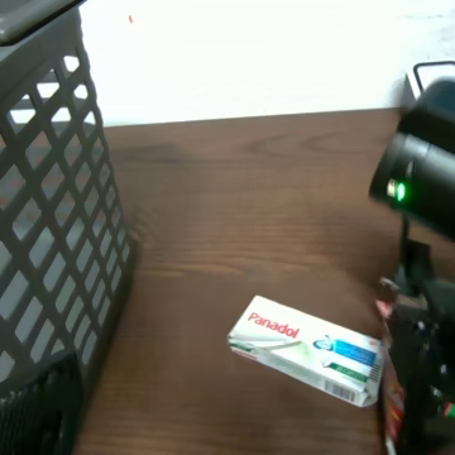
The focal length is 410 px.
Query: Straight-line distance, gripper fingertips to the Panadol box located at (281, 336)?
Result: approx. 10.3in
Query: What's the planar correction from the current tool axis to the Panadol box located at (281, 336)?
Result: 0.4in right, 6.5in down
